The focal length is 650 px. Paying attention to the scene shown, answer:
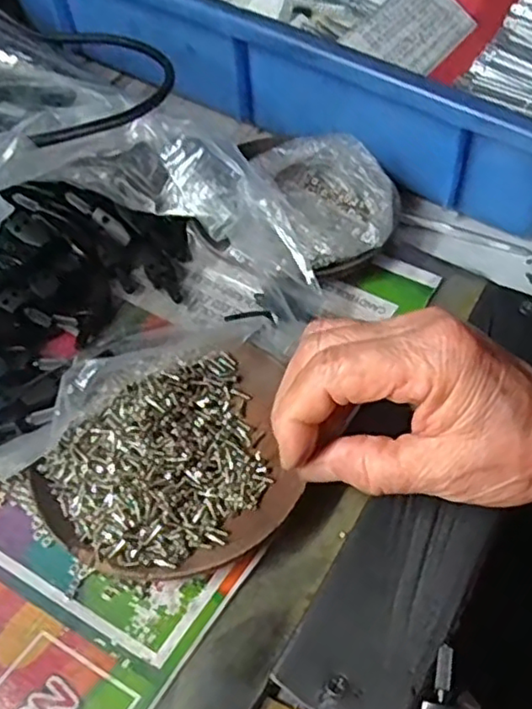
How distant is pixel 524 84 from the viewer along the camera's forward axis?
42.7cm

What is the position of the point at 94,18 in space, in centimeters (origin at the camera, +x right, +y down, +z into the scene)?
(-11.0, -22.2, 46.5)

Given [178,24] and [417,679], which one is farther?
[178,24]

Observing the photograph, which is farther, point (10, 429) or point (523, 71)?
point (523, 71)

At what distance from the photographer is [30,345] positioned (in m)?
0.330

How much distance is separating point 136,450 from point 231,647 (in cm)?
8.6

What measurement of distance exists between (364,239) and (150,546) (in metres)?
0.182

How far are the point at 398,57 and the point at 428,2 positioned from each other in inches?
2.60

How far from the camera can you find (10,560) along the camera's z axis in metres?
0.270

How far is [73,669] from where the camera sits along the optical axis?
24.1cm

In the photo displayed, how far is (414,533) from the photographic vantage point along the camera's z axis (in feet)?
0.844

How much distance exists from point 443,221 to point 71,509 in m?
0.257

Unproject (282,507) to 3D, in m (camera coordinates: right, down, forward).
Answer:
(0.007, 0.062, 0.261)

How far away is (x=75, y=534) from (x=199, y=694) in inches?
3.05

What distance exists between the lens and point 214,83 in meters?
0.442

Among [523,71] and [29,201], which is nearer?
[29,201]

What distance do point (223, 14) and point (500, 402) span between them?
0.283 metres

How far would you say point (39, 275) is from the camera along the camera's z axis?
340 mm

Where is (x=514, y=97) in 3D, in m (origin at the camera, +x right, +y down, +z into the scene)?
(0.162, -0.166, 0.417)

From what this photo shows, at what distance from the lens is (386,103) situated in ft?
1.165

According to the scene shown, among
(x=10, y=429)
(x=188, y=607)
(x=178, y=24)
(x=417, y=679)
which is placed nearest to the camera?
(x=417, y=679)

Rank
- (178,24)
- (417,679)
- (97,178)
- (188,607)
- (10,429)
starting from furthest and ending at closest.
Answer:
(178,24), (97,178), (10,429), (188,607), (417,679)

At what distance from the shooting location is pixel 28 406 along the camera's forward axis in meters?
0.289
